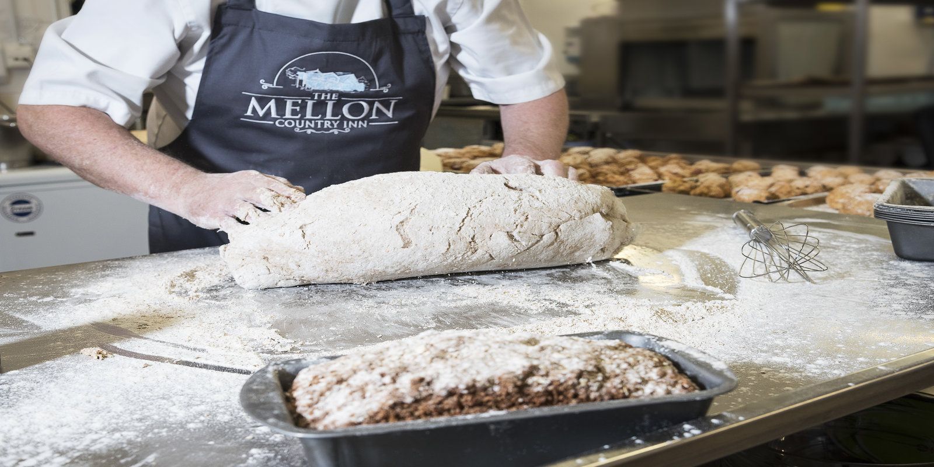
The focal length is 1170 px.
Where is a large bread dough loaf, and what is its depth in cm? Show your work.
Pixel: (428, 228)
Edge pixels: (220, 247), (624, 211)
Apparent size = √((624 - 220)² + (247 - 211)²) = 406 px
Real size ≈ 47.7 cm
Distance from the camera = focal length × real size / apparent size = 1170 × 47.7 / 406 = 137.5 cm
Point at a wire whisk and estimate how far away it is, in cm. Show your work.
Pixel: (777, 250)
Edge pixels: (733, 220), (826, 267)
Apparent size = √((826 - 733)² + (267 - 220)²) = 104 px
Real size ≈ 12.9 cm
Distance from the camera = focal length × real size / apparent size = 1170 × 12.9 / 104 = 145.1 cm
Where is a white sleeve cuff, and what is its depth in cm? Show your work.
Pixel: (519, 82)
Edge pixels: (471, 91), (560, 72)
Apparent size = √((560 - 471)² + (91 - 72)²) = 91 px
Real size ≈ 14.8 cm
Distance from the camera = focal length × real size / apparent size = 1170 × 14.8 / 91 = 190.3 cm
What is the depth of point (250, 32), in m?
1.61
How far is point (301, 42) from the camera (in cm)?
160.3
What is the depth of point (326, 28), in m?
1.61
